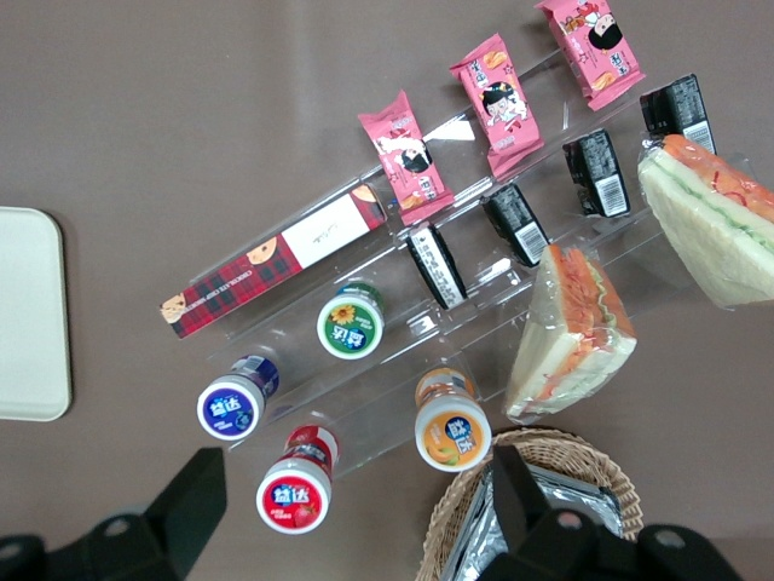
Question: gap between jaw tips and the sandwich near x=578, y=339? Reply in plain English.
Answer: Something like 0.198 metres.

